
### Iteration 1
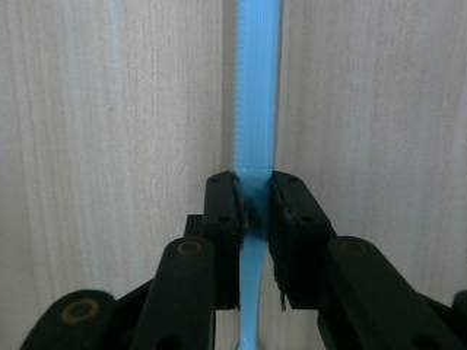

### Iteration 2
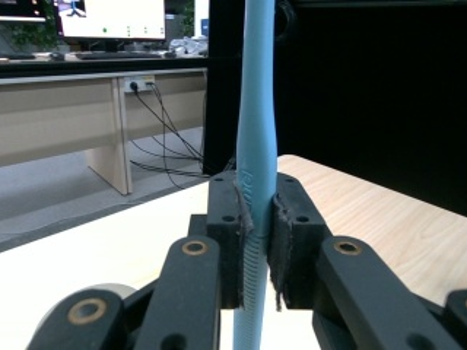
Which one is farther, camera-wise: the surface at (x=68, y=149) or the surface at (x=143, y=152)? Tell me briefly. The surface at (x=143, y=152), by depth.
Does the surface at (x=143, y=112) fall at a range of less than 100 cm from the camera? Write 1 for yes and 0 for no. 0
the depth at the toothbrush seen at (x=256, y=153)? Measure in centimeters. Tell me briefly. About 8.7 cm.
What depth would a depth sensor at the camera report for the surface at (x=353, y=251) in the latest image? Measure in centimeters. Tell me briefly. Maybe 7.1 cm.
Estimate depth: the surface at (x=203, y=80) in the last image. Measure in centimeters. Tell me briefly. 190.7 cm.
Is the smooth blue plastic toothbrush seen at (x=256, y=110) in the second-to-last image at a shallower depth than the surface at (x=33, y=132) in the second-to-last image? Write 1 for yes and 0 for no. 1
